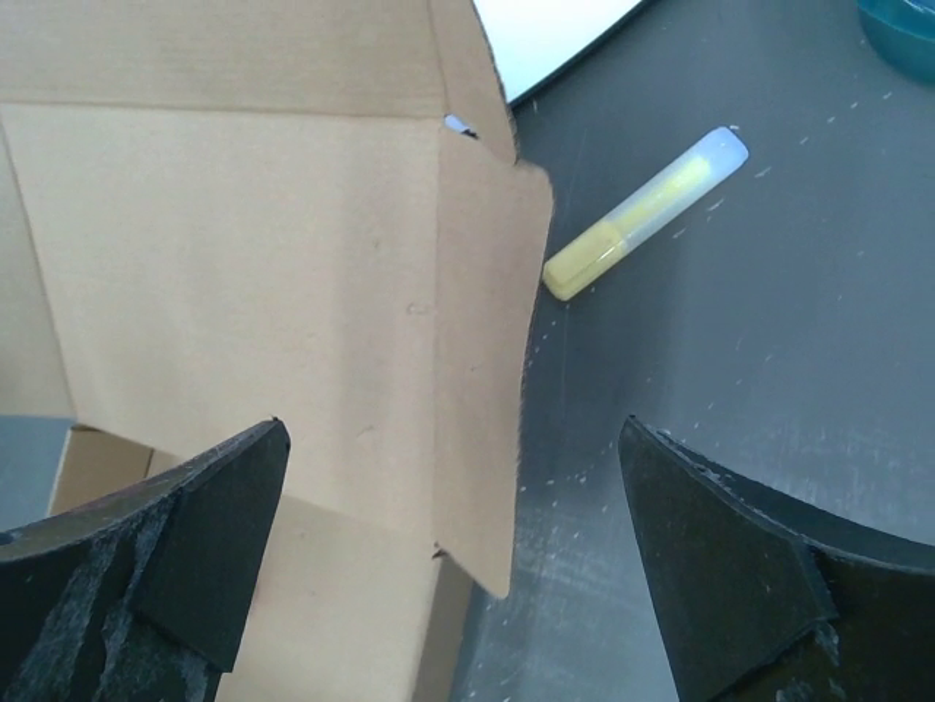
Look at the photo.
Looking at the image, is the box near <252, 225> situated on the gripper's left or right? left
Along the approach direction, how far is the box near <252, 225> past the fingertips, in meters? 0.119 meters
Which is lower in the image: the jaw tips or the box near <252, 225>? the jaw tips
